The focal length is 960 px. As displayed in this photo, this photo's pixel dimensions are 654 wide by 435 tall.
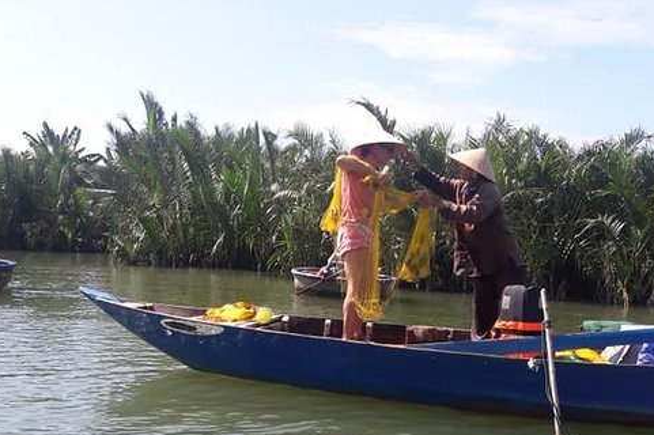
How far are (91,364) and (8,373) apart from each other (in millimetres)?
958

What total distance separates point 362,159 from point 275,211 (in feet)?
52.7

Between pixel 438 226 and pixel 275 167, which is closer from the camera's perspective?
pixel 438 226

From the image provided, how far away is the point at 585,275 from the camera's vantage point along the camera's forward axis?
19.8 metres

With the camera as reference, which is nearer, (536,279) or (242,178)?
(536,279)

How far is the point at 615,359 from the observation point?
26.7 feet

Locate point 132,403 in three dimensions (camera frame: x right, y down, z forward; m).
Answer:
(-1.65, 1.58, 8.12)

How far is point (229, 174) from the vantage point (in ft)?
82.9

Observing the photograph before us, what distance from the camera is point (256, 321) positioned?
922cm

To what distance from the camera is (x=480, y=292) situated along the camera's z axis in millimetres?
8384

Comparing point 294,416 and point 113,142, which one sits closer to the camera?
point 294,416

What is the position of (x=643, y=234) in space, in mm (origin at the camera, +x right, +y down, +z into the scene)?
(6080, 327, 18476)

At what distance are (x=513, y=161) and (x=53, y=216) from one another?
1915 centimetres

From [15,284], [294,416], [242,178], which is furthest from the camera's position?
[242,178]

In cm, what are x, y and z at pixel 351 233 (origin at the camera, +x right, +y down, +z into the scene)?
(21, 14, 834)

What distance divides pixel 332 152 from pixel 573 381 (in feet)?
50.2

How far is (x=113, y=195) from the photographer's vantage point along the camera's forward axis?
2926cm

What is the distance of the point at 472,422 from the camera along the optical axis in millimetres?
7664

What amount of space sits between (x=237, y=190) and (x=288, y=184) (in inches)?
65.8

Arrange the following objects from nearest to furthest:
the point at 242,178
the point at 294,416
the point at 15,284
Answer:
the point at 294,416, the point at 15,284, the point at 242,178

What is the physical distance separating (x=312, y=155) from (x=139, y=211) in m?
6.32

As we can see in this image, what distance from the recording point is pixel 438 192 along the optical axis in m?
8.70

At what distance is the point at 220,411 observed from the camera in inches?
310
